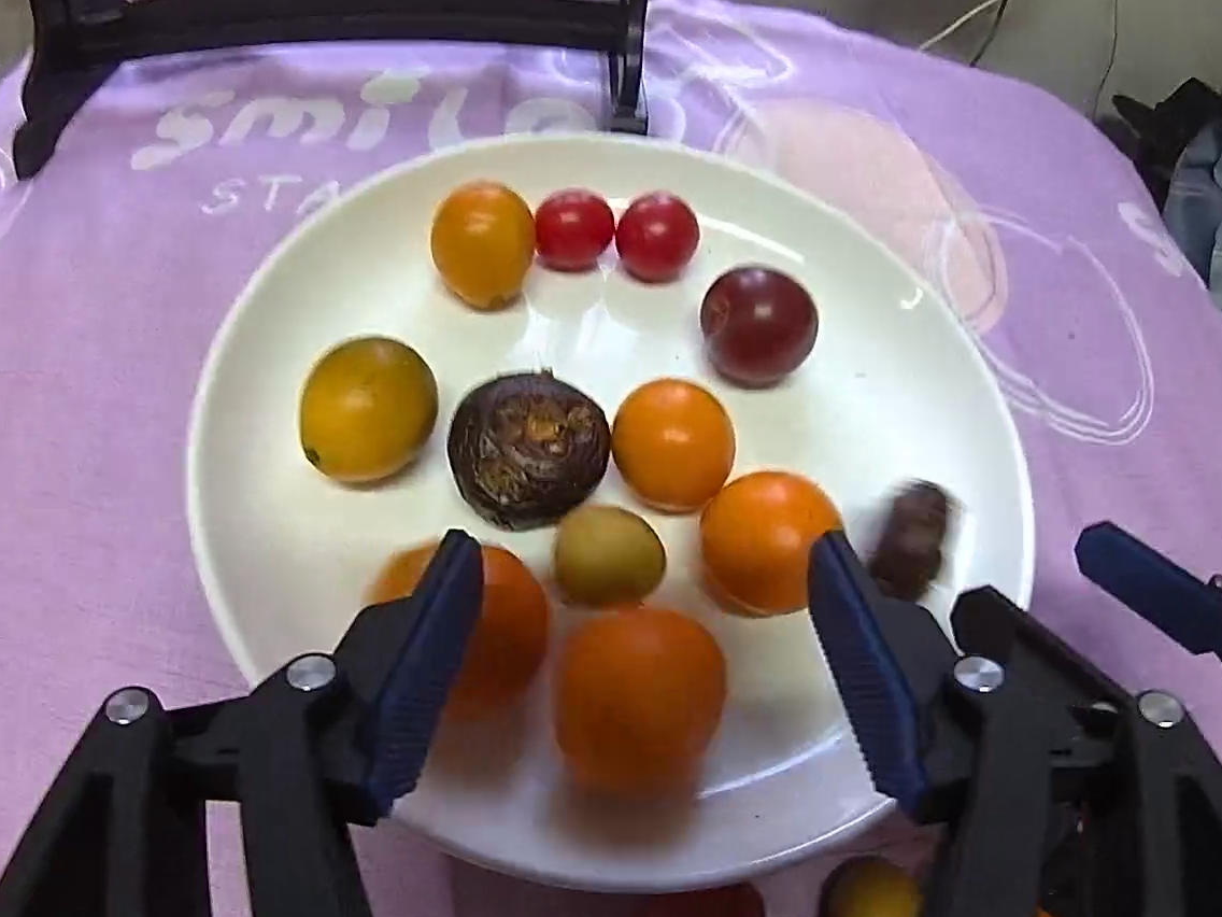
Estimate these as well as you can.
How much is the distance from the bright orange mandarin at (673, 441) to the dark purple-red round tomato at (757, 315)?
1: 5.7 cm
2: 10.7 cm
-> 1
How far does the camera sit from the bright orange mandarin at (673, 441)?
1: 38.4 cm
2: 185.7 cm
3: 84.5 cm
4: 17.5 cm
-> 4
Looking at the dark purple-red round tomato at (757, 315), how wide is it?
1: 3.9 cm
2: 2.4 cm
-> 1
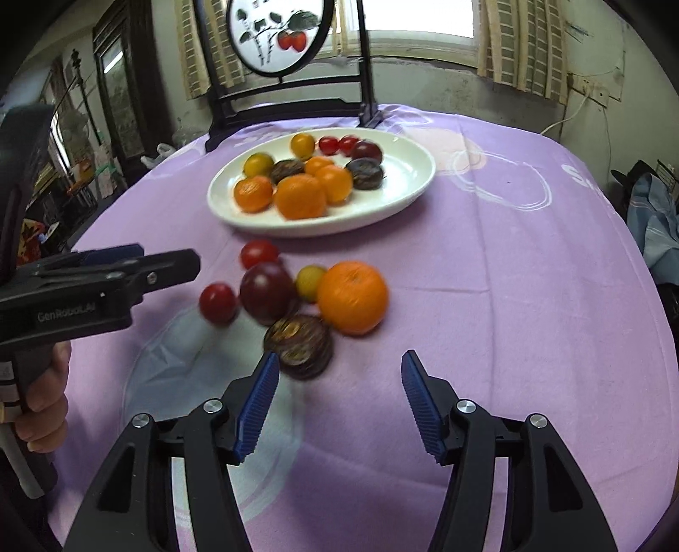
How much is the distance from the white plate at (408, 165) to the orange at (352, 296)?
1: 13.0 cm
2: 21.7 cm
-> 2
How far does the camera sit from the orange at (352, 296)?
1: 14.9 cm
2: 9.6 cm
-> 1
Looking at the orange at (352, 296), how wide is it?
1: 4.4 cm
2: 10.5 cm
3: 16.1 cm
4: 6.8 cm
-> 1
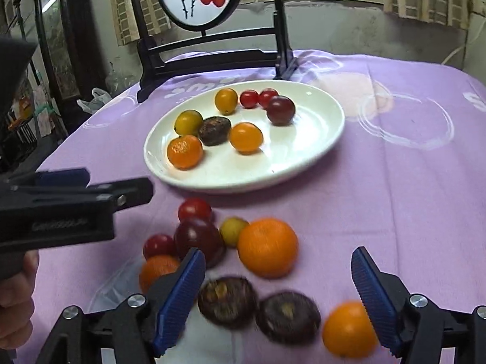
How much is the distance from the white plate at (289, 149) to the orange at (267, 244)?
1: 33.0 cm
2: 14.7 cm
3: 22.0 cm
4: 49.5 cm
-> 2
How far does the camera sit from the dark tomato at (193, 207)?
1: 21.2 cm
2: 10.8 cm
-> 1
